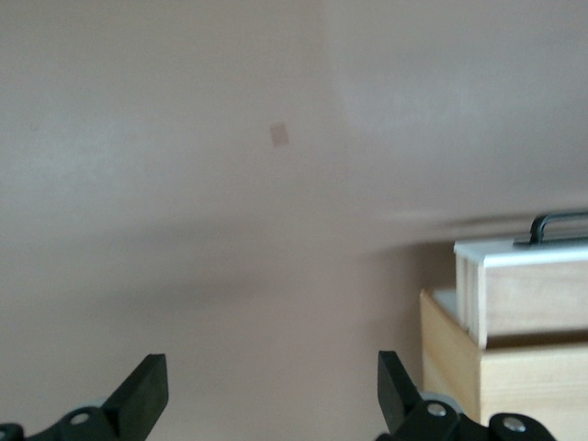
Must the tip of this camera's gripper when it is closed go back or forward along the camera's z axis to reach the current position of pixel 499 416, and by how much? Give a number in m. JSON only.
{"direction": "back", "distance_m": 0.063}

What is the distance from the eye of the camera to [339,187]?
547 mm

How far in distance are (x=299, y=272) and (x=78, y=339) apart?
0.40 metres

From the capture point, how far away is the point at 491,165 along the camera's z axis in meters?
0.54

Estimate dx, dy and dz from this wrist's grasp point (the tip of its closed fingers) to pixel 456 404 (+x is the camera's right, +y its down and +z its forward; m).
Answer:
(0.199, 0.151, 0.254)

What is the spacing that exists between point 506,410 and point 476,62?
45.5 centimetres

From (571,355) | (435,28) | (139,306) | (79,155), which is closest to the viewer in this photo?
(571,355)

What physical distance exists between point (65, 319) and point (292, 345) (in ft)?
1.26

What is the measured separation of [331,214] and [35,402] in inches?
24.19

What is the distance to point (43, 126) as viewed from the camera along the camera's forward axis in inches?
21.41

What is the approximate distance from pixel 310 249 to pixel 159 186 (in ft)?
0.84

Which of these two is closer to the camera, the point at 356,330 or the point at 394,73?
the point at 394,73

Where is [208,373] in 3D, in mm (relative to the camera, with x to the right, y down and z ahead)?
(-152, 254, 605)

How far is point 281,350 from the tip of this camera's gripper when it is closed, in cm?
45.6

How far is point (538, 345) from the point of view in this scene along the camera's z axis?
15.86 inches

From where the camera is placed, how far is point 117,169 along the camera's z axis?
1.809ft

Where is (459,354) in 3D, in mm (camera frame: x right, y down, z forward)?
(197, 156, 427)

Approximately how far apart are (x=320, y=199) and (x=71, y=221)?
1.312 ft

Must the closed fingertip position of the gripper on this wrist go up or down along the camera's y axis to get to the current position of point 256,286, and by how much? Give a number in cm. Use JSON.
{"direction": "down", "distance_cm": 3.8}

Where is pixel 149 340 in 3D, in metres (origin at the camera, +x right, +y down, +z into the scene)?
(-0.249, 0.196, 0.598)

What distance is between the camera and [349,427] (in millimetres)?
614

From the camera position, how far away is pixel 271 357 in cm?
59.8

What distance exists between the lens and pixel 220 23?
515 mm

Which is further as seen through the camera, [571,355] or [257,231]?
[257,231]

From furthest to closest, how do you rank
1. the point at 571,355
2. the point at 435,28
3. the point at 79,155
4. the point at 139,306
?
the point at 139,306
the point at 79,155
the point at 435,28
the point at 571,355

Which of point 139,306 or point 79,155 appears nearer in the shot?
point 79,155

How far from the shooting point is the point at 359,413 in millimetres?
609
